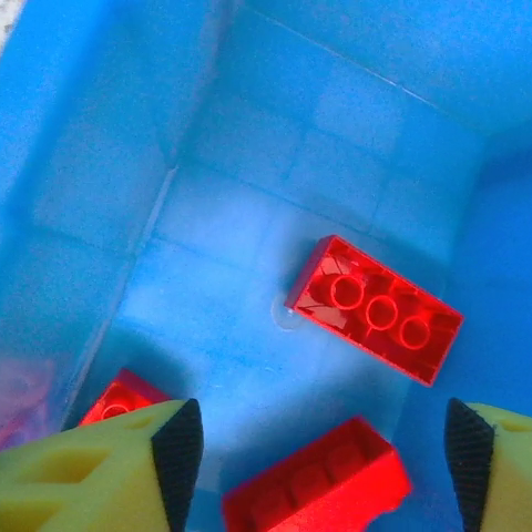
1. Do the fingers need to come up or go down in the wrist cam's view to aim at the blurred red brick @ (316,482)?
Go down to aim at the blurred red brick @ (316,482).
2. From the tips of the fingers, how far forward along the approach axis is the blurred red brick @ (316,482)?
The blurred red brick @ (316,482): 1.3 inches.
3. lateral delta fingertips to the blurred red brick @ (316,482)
0.1 inches left, roughly.
